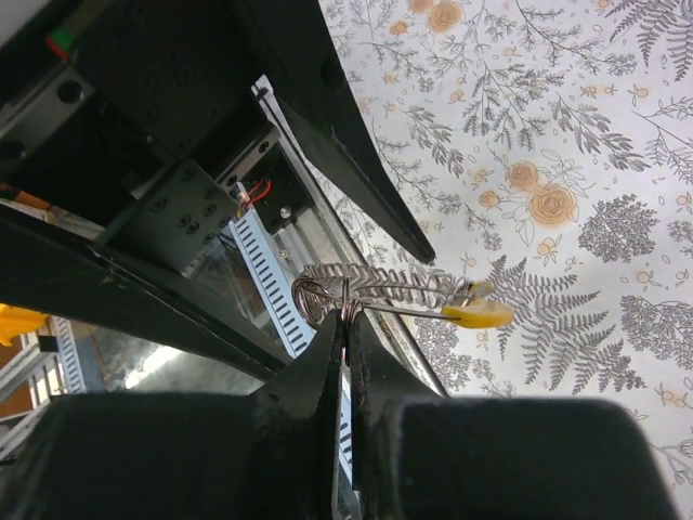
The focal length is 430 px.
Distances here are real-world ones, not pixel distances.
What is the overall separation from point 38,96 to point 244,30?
5.4 cm

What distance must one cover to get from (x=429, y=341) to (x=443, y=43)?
1.100ft

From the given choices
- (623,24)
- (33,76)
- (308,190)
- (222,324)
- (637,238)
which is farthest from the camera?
(308,190)

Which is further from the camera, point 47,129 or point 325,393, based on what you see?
point 47,129

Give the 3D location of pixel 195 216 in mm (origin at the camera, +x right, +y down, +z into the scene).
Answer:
(-60, -19, 164)

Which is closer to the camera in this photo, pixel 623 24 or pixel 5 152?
pixel 5 152

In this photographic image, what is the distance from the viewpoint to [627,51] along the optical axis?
0.394 metres

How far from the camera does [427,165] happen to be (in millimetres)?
460

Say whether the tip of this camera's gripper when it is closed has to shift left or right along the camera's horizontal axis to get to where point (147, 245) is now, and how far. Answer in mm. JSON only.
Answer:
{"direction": "left", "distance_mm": 73}

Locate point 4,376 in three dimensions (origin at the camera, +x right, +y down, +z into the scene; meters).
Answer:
(-0.565, 0.182, 0.686)

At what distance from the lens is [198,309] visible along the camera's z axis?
0.437 ft

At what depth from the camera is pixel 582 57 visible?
41.1 cm

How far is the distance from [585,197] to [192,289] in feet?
1.199

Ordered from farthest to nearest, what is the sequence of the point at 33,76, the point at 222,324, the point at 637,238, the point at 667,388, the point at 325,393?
the point at 637,238 > the point at 667,388 > the point at 222,324 > the point at 33,76 > the point at 325,393

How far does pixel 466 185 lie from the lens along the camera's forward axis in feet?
1.433

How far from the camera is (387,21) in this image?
20.51 inches

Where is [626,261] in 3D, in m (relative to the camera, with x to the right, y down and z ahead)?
(0.238, -0.003, 0.361)

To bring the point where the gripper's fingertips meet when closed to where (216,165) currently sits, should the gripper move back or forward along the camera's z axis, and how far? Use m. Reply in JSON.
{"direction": "forward", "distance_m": 0.020}

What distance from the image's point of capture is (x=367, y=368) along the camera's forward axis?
9.1cm

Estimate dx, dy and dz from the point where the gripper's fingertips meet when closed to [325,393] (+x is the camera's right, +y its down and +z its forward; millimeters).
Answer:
(-4, 5, -71)

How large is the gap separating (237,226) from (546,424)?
0.556m

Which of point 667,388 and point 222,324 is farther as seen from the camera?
point 667,388

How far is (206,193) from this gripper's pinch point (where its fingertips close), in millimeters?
71

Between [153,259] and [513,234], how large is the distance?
340 mm

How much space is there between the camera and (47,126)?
0.106 meters

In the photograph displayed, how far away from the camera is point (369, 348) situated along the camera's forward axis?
10.5cm
